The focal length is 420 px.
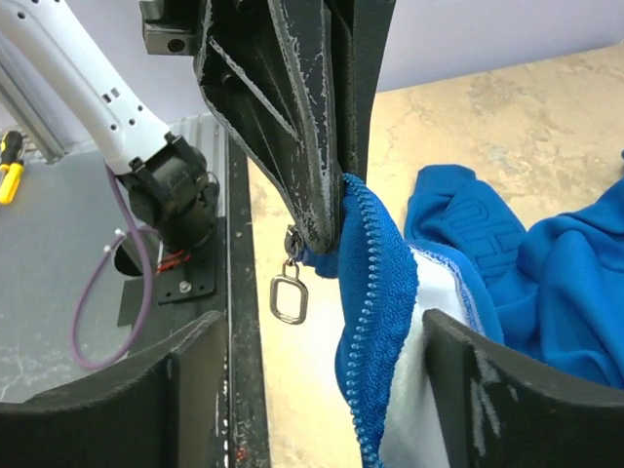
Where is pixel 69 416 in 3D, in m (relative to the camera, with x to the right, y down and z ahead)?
(-0.038, 0.028, 0.066)

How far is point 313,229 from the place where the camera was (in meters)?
0.136

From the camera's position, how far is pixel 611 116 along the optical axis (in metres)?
0.608

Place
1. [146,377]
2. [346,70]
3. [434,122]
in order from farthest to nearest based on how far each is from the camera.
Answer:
[434,122]
[346,70]
[146,377]

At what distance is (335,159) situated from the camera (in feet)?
0.432

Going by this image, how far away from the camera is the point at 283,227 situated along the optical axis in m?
0.571

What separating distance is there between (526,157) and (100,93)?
53.2 cm

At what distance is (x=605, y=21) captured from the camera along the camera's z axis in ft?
2.387

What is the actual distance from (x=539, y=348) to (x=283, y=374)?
24.6 centimetres

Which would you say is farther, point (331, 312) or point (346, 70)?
point (331, 312)

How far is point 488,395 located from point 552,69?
2.633 ft

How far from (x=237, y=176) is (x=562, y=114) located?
50.7 cm

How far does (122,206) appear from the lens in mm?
467

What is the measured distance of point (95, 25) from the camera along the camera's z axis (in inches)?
25.47

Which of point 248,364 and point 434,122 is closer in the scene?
point 248,364

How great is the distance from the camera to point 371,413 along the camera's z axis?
0.109m

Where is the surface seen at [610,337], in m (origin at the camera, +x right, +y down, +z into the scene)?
(0.231, 0.080, 0.314)

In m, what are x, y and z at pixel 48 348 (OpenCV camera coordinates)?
(-0.311, 0.135, 0.506)

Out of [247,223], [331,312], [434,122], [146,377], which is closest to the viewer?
[146,377]

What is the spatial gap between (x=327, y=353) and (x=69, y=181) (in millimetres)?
557

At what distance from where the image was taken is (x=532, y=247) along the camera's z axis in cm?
42.1

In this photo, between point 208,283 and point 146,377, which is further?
point 208,283

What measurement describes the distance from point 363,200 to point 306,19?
53 millimetres
